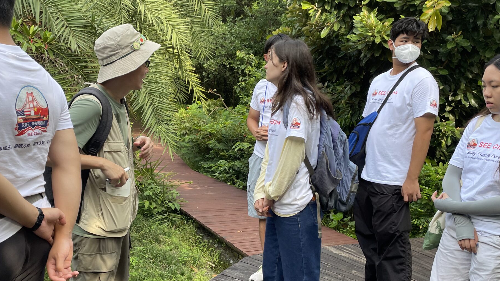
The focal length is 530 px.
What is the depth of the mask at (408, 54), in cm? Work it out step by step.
Edge pixels: (393, 53), (420, 53)
True size ~ 14.1 cm
Apparent size = 420 - 393 = 27 px
Depth = focal length * true size / apparent size = 530 * 14.1 / 27 = 276.8 cm
